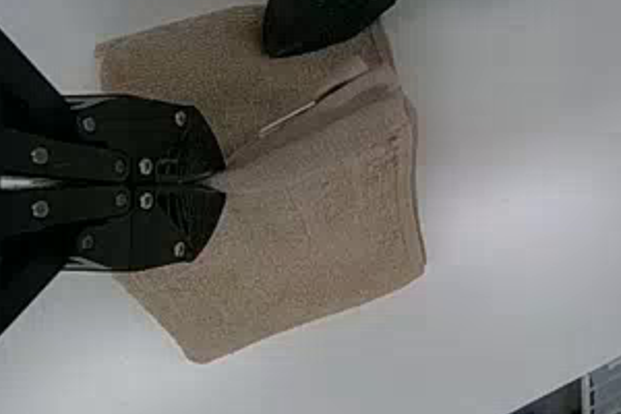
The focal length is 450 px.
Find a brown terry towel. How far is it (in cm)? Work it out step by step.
Pixel: (315, 249)
Opposite edges: (247, 7), (278, 332)
Span in the image = sqrt((278 - 247)^2 + (332 - 7)^2) = 326 px
Physical span: about 22.6 cm
Depth = focal length * physical span / span in the image = 450 * 22.6 / 326 = 31.2 cm
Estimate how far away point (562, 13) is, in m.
0.341
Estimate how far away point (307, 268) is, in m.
0.305
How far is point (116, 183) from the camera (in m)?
0.142
